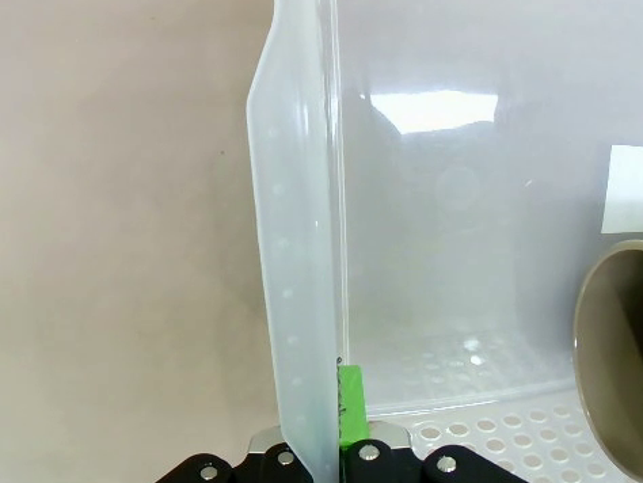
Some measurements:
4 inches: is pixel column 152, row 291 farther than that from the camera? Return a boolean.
True
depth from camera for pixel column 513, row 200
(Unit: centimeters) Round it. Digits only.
17
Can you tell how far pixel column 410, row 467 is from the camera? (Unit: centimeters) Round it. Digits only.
9
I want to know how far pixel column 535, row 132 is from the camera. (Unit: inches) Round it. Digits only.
6
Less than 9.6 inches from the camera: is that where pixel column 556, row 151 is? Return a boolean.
True
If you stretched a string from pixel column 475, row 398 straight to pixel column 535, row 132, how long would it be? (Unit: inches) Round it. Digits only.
5
